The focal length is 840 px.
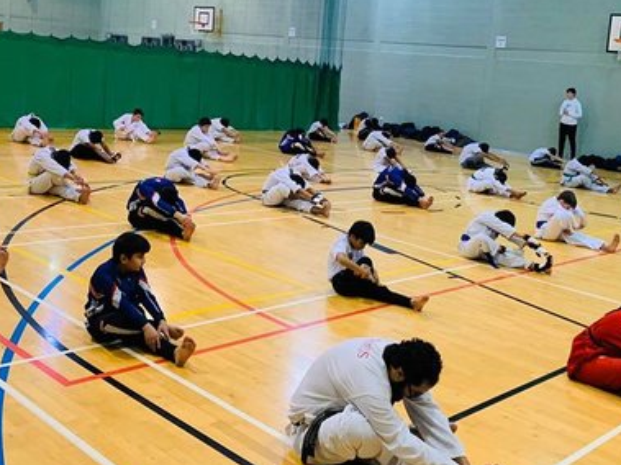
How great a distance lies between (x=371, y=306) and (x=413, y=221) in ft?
18.2

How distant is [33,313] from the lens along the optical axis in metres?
7.73

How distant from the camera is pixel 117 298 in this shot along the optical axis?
6.90 m

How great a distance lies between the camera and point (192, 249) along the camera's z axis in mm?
10915

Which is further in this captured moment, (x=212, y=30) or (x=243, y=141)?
(x=212, y=30)

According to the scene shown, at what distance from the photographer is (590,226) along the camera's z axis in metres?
15.0

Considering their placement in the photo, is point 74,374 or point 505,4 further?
point 505,4

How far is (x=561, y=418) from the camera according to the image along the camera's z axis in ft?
20.2

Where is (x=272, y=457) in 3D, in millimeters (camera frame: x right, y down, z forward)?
(-231, 1398, 5261)

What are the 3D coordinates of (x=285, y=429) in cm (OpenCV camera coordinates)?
(-16, 131, 562)

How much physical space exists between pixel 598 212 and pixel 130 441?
13.7m

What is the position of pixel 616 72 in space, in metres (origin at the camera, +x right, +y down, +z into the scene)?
(9.34, -4.88, 25.02)

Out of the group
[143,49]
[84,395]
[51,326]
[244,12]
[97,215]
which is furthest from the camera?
[244,12]

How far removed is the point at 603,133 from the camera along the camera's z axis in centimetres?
2550

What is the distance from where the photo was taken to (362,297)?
29.8 feet

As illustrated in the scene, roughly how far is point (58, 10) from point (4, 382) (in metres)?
36.8

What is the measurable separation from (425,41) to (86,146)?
1588cm

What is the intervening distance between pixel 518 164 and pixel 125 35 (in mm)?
22737

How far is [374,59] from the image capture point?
107ft

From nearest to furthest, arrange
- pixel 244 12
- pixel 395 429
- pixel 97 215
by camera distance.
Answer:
pixel 395 429
pixel 97 215
pixel 244 12

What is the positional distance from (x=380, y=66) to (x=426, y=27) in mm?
2682

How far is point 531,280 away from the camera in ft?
34.6

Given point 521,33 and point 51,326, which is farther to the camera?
point 521,33
